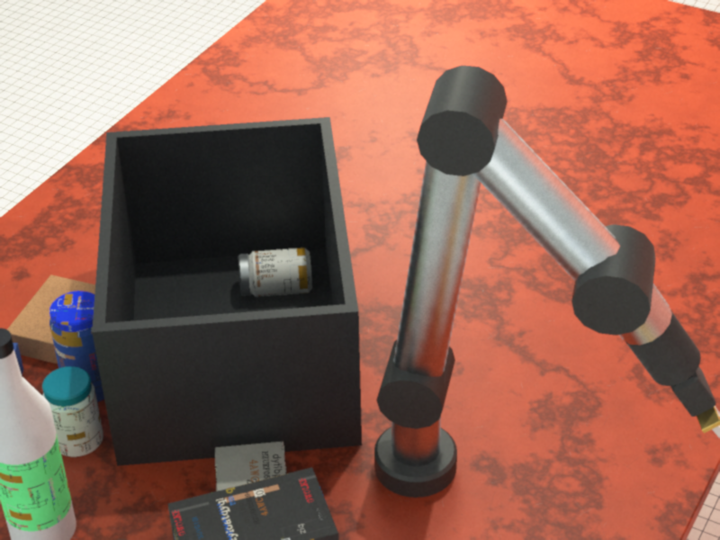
Compute the depth of the surface at (139, 416) in camera coordinates. Answer in metres. Leave out the unit.
1.68
The jar @ (74, 410) — depth in metres? Leave out the unit.
1.68
How far does the surface at (625, 374) sit from the jar @ (74, 410) in metres? Leave out the unit.
0.70
Along the camera's optical axis, how much farther is the surface at (180, 111) than the surface at (165, 238) in metres? Leave out the unit.
0.33
Range to the surface at (293, 295) in metres? Leave out the unit.
1.96
What's the camera's distance to the surface at (608, 466) in metres? Leave out the unit.
1.71
the depth at the surface at (625, 374) in metres? Leave out the unit.
1.83
